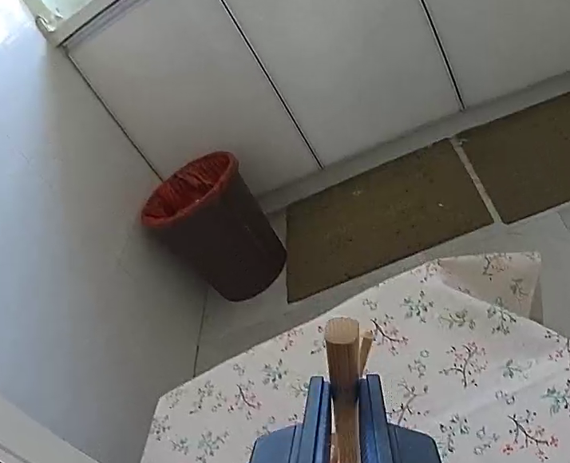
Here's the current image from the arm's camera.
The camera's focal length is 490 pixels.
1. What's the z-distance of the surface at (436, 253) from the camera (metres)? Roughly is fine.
1.01 m
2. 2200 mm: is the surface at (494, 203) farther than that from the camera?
No
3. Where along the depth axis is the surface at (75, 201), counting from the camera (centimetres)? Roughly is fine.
98 cm
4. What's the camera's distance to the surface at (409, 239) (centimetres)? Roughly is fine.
108 cm
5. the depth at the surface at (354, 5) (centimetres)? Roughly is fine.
103 cm
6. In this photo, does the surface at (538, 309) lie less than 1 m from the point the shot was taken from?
Yes
